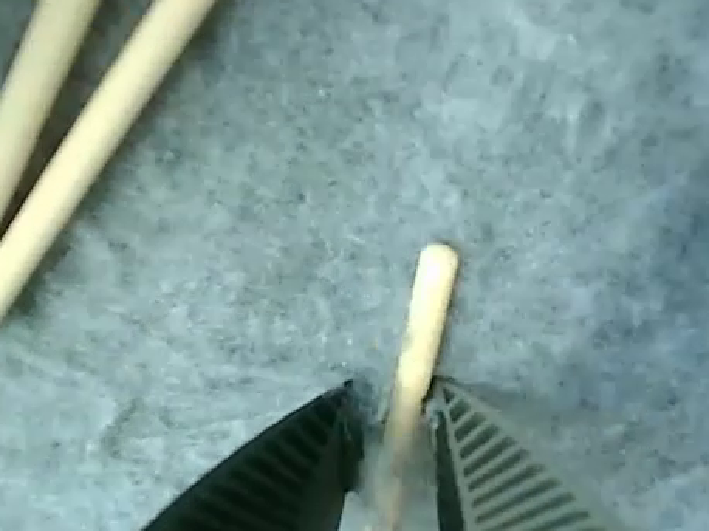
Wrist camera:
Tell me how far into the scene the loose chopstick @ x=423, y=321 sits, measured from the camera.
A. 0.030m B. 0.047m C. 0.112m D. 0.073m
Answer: C
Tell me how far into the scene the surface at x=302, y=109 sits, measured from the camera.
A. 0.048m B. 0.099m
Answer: B
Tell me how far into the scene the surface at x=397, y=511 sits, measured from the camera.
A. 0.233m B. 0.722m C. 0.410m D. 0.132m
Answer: D
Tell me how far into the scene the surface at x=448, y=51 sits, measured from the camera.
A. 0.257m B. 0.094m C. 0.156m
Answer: B
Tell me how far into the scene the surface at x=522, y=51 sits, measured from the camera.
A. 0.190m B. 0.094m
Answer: B
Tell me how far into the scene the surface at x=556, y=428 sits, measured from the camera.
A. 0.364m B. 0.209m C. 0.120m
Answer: C
